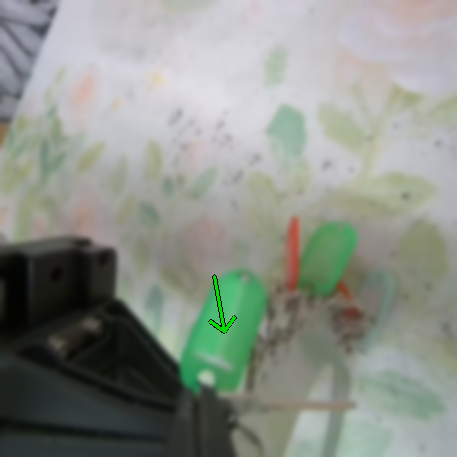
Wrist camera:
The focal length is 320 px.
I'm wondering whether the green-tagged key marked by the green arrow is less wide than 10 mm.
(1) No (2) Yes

(1)

